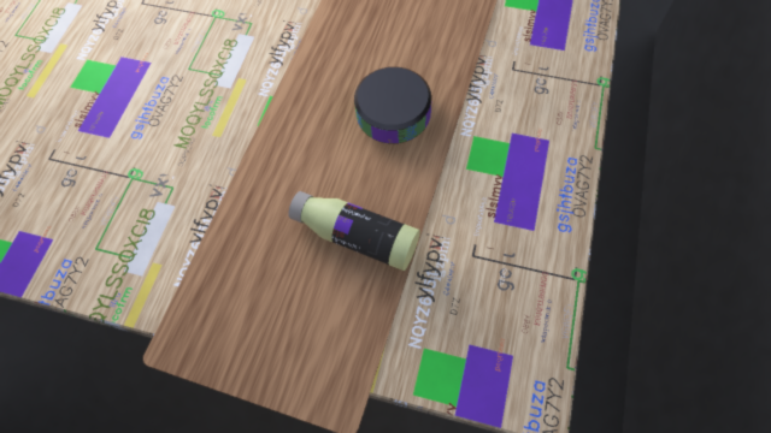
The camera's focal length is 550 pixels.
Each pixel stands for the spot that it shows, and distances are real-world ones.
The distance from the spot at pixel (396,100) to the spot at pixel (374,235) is 163 mm.
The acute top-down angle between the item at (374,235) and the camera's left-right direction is 24°.
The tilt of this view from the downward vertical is 25°.
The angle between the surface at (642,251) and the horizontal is 89°.
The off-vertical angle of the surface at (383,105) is 90°.
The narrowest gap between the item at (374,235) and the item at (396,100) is 90 mm.
